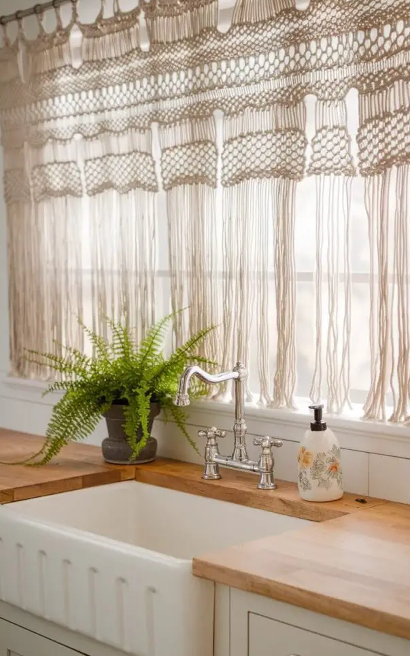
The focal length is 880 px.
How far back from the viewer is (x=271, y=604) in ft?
4.90

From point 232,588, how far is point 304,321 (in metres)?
0.87

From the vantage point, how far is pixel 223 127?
7.60 feet

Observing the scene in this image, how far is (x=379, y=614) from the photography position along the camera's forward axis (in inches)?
52.4

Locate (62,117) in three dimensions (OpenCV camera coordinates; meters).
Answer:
(-0.45, -0.66, 2.76)

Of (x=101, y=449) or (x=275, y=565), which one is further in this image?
(x=101, y=449)

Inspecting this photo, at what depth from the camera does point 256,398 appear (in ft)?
7.77

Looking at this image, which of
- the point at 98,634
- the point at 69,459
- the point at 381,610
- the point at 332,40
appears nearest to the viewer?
the point at 381,610

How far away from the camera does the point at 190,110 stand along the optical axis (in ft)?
7.86

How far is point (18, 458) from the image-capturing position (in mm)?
2537

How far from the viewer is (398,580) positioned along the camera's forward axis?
1.48 m

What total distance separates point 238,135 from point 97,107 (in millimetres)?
592

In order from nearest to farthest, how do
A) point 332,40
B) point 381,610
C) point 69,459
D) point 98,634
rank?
point 381,610 → point 98,634 → point 332,40 → point 69,459

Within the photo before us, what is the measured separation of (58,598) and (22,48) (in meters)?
1.85

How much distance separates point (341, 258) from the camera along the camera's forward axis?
2.13 m

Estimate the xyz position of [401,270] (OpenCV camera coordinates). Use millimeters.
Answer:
(444, -129, 1982)

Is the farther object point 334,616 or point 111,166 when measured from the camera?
point 111,166

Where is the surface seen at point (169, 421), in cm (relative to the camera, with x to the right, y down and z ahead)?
(-10, 27, 253)

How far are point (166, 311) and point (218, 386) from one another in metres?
0.32

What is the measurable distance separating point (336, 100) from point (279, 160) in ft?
0.69

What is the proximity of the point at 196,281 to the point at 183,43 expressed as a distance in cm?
65

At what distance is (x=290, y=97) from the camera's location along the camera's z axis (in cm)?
216

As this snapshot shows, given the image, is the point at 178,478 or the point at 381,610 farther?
the point at 178,478
